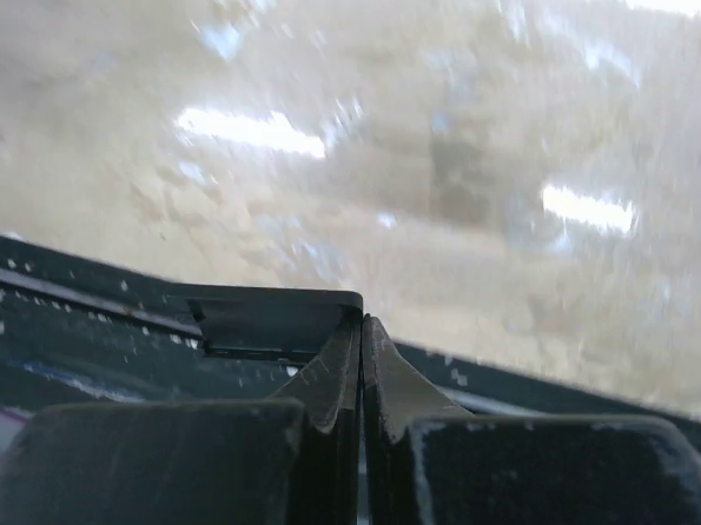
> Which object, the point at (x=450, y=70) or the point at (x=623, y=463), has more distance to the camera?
the point at (x=450, y=70)
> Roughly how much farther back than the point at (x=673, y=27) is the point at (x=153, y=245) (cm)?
about 10.3 centimeters
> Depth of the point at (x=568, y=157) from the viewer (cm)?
about 20.5 centimeters
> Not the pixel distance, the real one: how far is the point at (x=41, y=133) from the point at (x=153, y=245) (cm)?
about 8.6 centimeters
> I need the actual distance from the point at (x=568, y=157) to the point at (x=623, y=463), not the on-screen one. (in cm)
about 20.2 centimeters
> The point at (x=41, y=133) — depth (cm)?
about 26.6 centimeters
